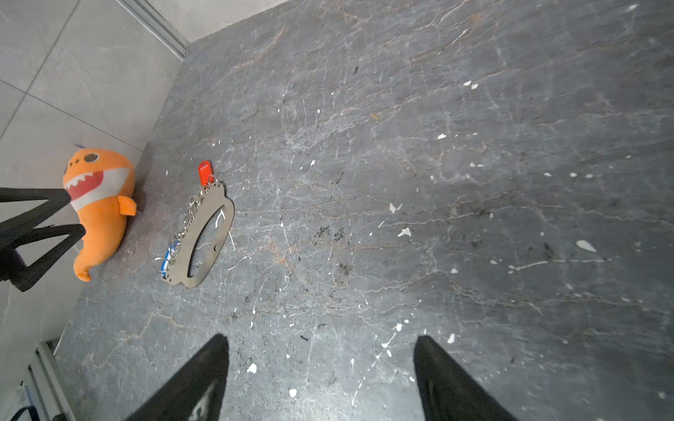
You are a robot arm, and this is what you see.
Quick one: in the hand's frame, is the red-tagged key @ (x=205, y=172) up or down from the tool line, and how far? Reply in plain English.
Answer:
Move 1.3 inches down.
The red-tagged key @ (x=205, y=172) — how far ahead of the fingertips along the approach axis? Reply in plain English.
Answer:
The red-tagged key @ (x=205, y=172) is 12.2 inches ahead.
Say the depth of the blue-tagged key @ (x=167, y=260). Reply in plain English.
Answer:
Roughly 14.4 inches from the viewpoint.
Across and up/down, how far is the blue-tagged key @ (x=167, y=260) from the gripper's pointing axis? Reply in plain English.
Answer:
You'd move 9.2 inches left and 5.6 inches down.
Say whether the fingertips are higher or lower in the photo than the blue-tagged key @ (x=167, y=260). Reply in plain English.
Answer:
In the photo, the fingertips appear lower than the blue-tagged key @ (x=167, y=260).
